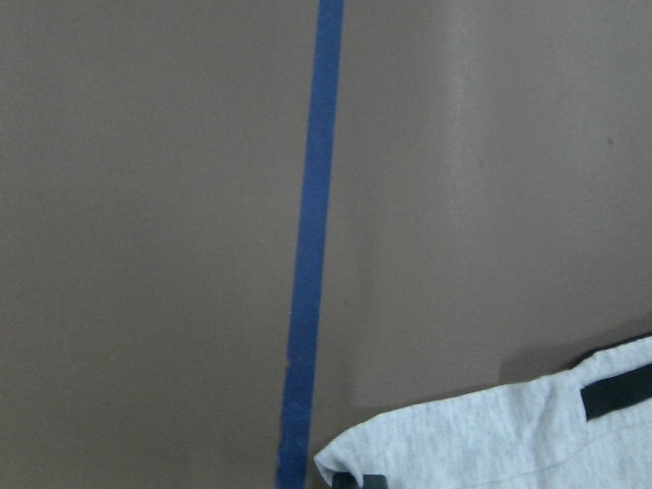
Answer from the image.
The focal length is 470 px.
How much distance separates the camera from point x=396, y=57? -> 8 inches
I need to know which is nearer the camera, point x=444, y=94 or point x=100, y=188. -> point x=100, y=188
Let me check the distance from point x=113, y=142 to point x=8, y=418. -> 4 inches
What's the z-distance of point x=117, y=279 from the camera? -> 7 inches
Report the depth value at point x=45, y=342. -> 6 inches
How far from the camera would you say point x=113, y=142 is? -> 7 inches
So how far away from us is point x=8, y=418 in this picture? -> 6 inches
